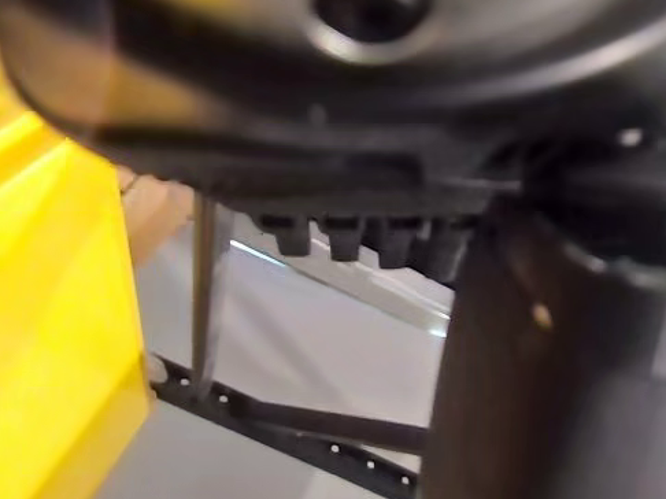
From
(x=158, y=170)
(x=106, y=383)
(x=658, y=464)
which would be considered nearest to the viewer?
(x=658, y=464)

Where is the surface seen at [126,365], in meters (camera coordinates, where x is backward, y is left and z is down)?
(-0.411, 0.194, 0.112)

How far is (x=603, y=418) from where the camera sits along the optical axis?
0.135 feet

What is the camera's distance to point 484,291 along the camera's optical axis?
0.06 metres

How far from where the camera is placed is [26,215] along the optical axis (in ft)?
0.62

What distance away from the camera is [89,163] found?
0.21m

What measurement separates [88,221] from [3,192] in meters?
0.06

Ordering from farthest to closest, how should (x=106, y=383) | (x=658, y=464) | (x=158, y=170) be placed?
(x=106, y=383), (x=158, y=170), (x=658, y=464)

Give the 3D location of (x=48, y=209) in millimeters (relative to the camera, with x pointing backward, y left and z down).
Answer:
(-200, 122, -16)

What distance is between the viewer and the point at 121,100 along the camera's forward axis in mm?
53

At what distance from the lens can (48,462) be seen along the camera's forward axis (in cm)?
33.5

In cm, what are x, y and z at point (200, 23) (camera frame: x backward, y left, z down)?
(-4.8, 1.3, -2.3)

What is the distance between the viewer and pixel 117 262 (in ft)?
0.94

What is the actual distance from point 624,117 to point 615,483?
0.04m

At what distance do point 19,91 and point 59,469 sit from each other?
0.42m

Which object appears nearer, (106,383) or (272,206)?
(272,206)

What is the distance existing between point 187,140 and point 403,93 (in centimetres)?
2.7

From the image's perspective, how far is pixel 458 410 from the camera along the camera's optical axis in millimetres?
61

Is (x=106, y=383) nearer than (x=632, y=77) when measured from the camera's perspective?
No

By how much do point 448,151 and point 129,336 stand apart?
1.270ft

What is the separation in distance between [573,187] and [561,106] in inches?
0.44

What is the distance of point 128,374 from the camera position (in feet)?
1.40

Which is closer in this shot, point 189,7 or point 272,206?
point 189,7
